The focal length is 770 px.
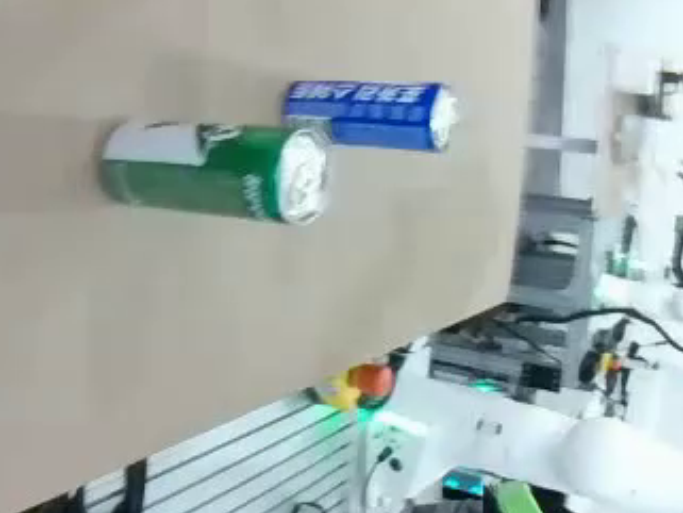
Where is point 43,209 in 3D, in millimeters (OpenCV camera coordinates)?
(-168, -29, 416)

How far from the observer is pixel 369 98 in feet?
1.88

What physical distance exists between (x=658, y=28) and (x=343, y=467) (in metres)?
4.08

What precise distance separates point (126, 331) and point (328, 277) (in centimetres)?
25.8

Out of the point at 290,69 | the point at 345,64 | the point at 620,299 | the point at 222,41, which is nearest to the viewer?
the point at 222,41

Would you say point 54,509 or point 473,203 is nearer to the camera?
point 54,509

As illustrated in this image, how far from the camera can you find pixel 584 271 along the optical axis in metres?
2.60

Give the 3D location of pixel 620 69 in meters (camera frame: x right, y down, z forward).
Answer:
(0.945, -0.638, 2.451)

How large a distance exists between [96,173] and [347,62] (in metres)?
0.31

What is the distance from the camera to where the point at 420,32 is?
81.2 cm

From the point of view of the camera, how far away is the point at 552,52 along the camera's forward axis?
4493 millimetres

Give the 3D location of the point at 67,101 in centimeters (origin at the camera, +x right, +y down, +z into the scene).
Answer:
(-15.6, -9.2, 42.1)

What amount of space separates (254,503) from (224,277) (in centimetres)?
41.8

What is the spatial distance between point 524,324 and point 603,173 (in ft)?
2.45

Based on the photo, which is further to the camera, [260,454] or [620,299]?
[620,299]

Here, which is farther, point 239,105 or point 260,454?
point 260,454

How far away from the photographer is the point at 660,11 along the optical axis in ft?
13.88

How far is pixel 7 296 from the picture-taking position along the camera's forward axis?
0.40m

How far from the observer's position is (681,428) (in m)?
2.46

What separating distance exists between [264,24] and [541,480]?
73.6cm

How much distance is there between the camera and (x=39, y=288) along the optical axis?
421mm

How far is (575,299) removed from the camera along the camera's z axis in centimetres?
262.5

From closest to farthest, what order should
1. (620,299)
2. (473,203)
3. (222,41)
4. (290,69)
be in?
(222,41), (290,69), (473,203), (620,299)
